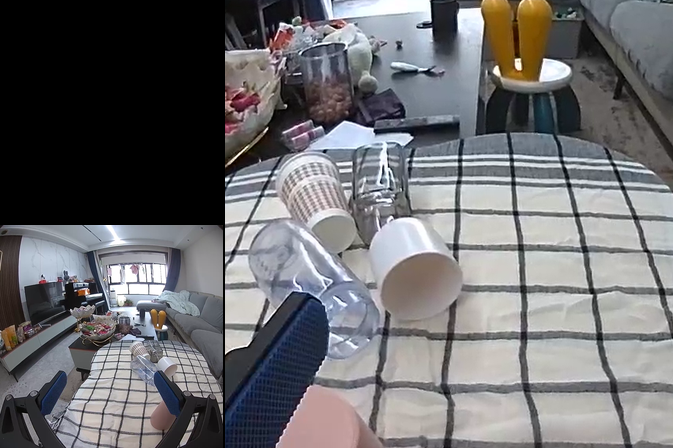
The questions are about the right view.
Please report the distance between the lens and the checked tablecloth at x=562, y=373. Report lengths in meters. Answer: Around 0.339 meters.
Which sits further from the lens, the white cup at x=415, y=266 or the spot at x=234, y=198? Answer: The spot at x=234, y=198 is deeper.
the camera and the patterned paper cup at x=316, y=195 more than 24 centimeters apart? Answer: Yes
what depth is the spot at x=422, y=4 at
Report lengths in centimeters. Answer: Close to 371.2 centimeters.
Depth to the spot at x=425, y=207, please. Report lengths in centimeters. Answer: The spot at x=425, y=207 sits about 51.9 centimeters away.
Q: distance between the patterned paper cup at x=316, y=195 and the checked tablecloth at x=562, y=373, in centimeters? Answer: Approximately 27.3 centimeters.
